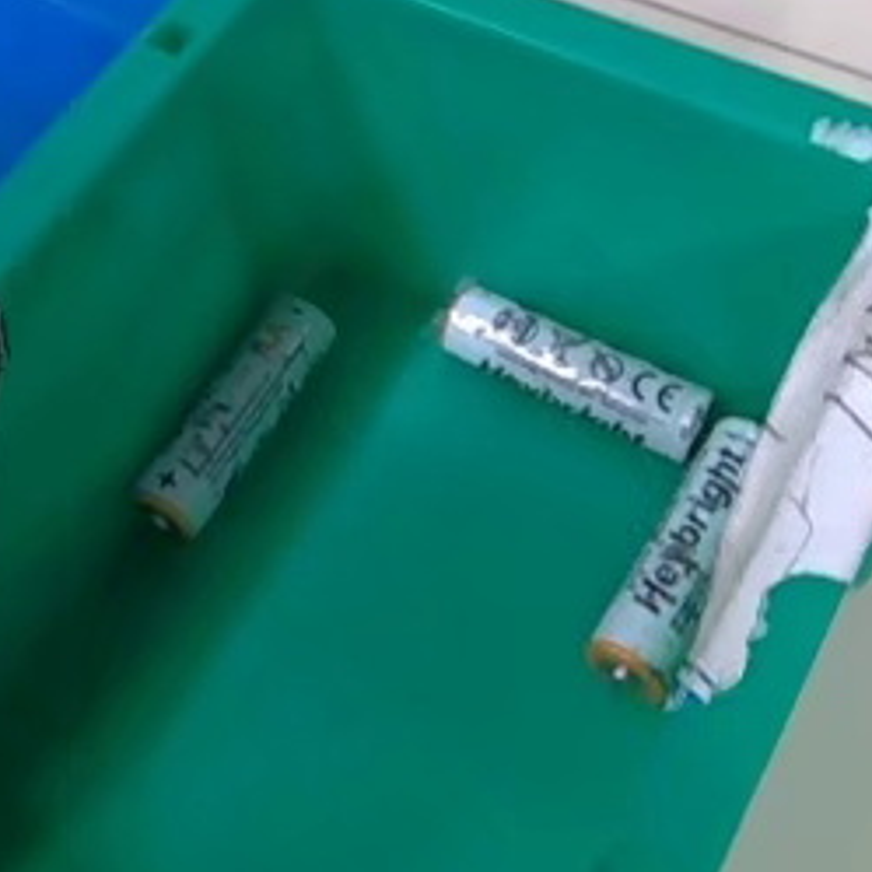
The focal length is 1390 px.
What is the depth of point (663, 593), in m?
0.202
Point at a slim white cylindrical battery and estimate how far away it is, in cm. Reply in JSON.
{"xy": [646, 632], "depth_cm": 19.9}
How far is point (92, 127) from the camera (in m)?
0.198
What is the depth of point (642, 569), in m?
0.206
